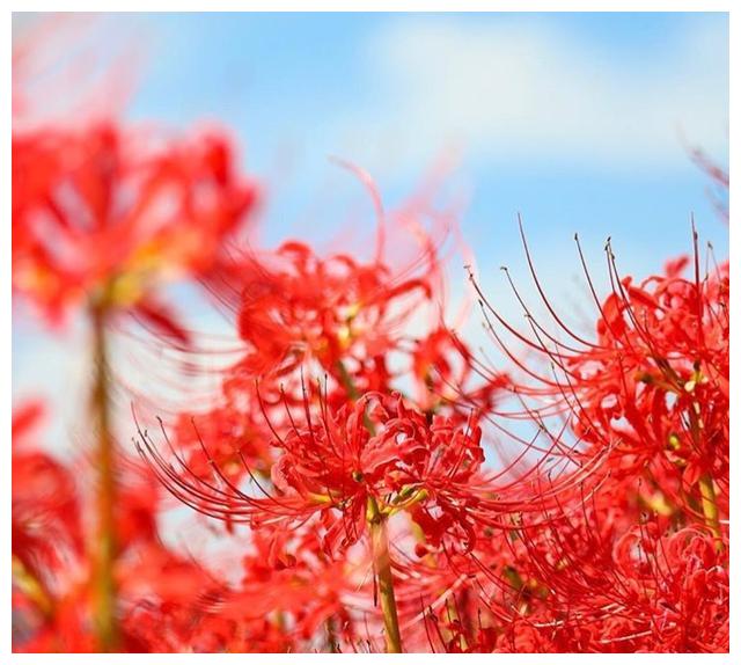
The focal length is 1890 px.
**From this vantage point, how far off is the red flower @ 117,214 in meters? Number only.**
0.757

**Straight-line distance, the red spider lily @ 344,470 to the red flower @ 117,214 in meters? Number only.**
0.140

**between the green stem @ 103,494 and the red spider lily @ 344,470 which is further from camera**
red spider lily

